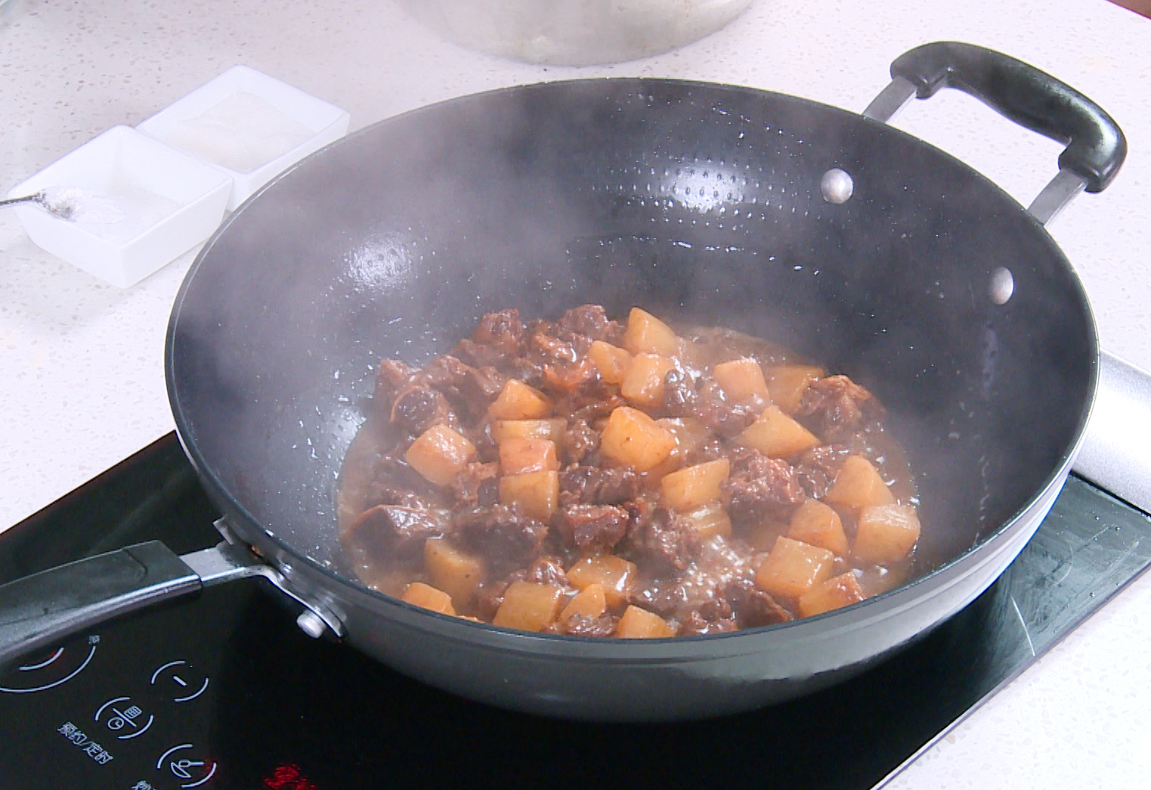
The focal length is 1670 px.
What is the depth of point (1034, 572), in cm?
57.9
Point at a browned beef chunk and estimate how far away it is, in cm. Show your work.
Position in the image: (391, 534)
Opposite edges: (344, 543), (444, 522)
Apparent span = sqrt((444 - 344)**2 + (543 - 522)**2) = 102 px
True span ~ 3.7 cm
Depth = focal length * true span / apparent span = 1670 * 3.7 / 102 = 60.6 cm
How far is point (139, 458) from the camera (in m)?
0.611
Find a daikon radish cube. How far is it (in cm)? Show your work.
Position in the image: (777, 435)
Opposite edges: (744, 429), (818, 441)
Apparent span = sqrt((818 - 744)**2 + (441 - 429)**2) = 75 px
True span ~ 3.0 cm
Depth = focal length * true span / apparent span = 1670 * 3.0 / 75 = 66.8 cm
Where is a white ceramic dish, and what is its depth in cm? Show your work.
Position in the image: (246, 125)
Opposite edges: (138, 128), (345, 125)
Apparent span = sqrt((345 - 138)**2 + (128 - 125)**2) = 207 px
True span ~ 9.2 cm
Depth = focal length * true span / apparent span = 1670 * 9.2 / 207 = 74.2 cm
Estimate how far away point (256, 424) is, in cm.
62.0
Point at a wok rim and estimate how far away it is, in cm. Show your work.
Position in the image: (642, 644)
Opposite edges: (171, 402), (1097, 388)
Apparent span = sqrt((1097 - 171)**2 + (402 - 388)**2) = 926 px
True span ~ 27.5 cm
Depth = focal length * true span / apparent span = 1670 * 27.5 / 926 = 49.6 cm
